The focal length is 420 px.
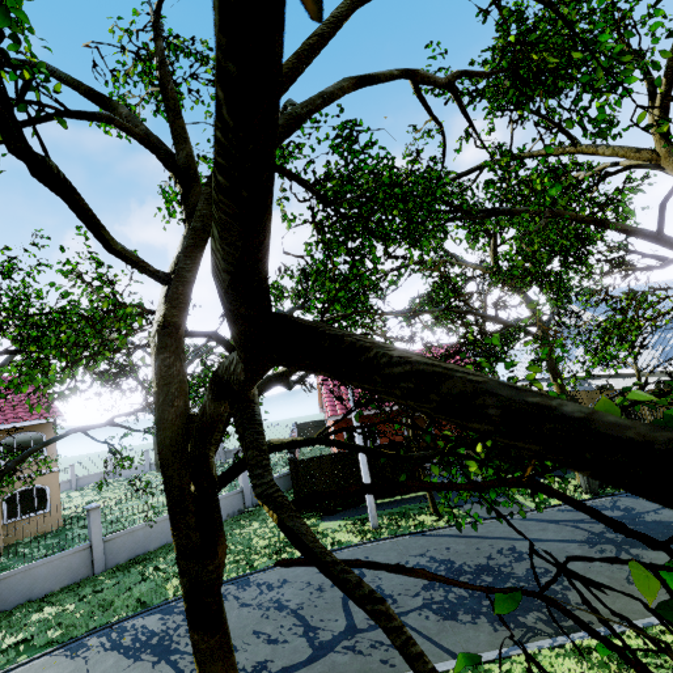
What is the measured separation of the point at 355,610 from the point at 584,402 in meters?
24.7

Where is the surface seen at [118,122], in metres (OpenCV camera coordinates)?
(-2.84, -2.78, 5.22)

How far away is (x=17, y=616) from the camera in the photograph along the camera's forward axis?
12914 mm

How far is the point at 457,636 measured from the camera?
9.20 metres

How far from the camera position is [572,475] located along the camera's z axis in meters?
18.8

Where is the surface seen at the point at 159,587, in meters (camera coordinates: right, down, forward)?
(-5.99, 8.38, 13.90)

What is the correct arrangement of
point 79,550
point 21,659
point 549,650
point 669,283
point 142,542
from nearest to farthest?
point 549,650, point 21,659, point 79,550, point 142,542, point 669,283

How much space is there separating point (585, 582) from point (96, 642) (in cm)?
1415

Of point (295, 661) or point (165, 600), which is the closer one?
point (295, 661)

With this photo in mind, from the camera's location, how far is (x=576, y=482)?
17.8 meters

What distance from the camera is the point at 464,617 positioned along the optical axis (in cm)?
987

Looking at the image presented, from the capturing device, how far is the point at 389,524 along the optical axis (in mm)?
16527

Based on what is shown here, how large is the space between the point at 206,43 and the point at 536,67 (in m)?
7.37

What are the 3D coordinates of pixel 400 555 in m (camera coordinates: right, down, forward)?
(1.97, 6.98, 13.66)

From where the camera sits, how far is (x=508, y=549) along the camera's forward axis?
42.6ft

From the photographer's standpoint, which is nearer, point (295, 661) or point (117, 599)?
point (295, 661)

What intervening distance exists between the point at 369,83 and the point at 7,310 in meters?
11.8

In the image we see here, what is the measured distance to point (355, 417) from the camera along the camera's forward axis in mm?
5074

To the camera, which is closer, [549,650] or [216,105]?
[216,105]

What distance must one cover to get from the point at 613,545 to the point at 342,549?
321 inches

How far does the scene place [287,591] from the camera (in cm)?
1237

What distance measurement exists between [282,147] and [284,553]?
44.1 feet

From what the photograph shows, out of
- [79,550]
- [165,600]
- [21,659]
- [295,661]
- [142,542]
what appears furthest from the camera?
[142,542]
